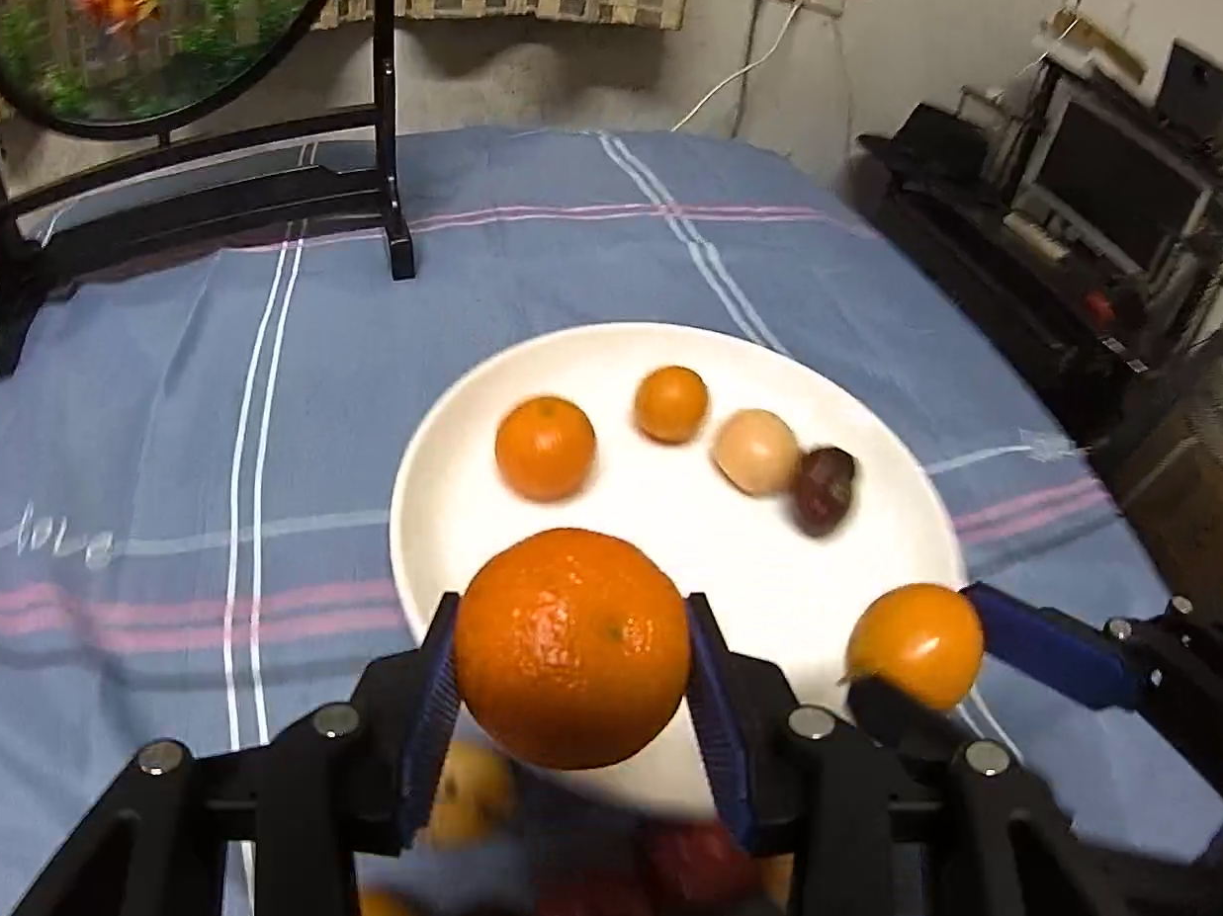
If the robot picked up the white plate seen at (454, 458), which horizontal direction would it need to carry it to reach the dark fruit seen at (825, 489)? right
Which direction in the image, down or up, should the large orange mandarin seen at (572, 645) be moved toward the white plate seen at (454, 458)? up
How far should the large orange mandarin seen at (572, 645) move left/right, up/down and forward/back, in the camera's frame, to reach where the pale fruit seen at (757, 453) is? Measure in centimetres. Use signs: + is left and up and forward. -8.8, +3.0, +18.6
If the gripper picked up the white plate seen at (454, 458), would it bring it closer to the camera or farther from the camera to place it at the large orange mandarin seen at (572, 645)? closer
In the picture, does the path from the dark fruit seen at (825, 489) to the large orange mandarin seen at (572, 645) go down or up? down
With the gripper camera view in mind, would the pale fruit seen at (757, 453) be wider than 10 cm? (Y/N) N
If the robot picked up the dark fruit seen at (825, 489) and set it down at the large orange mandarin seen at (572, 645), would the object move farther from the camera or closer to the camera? closer
